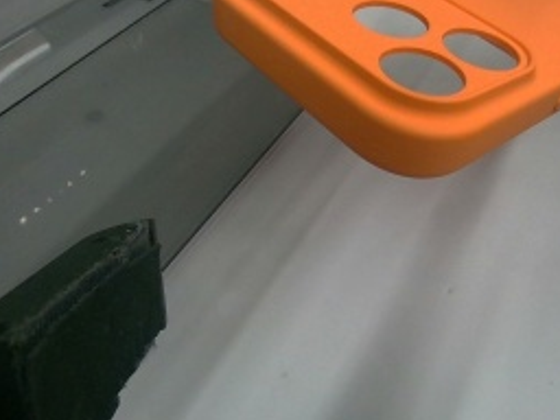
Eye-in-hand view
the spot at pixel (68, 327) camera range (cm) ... 6.6
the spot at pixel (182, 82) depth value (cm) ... 26.3
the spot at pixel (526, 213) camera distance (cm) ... 21.0
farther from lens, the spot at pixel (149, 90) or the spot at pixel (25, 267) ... spot at pixel (149, 90)
